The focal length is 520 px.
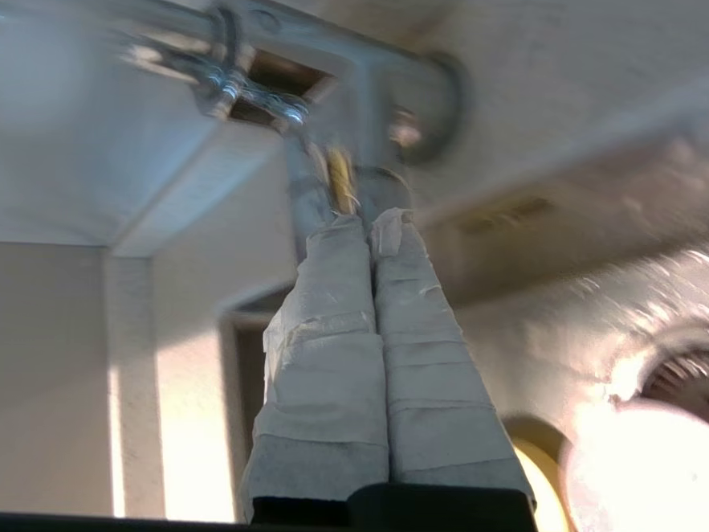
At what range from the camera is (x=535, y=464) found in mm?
412

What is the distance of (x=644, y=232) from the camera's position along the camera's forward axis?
0.34m

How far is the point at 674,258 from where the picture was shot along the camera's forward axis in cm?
35.2

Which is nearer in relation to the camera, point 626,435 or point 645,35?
point 645,35

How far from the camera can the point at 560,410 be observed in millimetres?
413

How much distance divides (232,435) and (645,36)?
0.38 m

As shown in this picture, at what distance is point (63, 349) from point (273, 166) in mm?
342

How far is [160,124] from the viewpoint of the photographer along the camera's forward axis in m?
0.32

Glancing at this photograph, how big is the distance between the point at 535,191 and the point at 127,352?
471 millimetres

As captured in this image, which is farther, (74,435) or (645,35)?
(74,435)

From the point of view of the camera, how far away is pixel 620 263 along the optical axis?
0.37 metres

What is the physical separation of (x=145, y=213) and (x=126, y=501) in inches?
11.58

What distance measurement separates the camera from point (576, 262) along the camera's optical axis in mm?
377

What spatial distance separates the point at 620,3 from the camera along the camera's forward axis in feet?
0.57

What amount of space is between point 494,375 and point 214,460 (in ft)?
0.82

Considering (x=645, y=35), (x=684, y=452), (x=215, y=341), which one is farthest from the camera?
(x=215, y=341)

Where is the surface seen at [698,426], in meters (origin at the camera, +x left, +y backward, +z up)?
(-0.198, -0.312, -0.093)

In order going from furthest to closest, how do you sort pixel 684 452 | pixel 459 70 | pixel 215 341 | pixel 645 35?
pixel 215 341
pixel 684 452
pixel 459 70
pixel 645 35

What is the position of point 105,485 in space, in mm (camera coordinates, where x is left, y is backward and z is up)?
(257, -512, -227)

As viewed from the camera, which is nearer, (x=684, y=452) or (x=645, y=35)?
(x=645, y=35)

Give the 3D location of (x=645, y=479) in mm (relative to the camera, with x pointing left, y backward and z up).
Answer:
(-183, -338, -134)

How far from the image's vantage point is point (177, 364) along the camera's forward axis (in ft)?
1.63

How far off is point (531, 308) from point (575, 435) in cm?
10.1
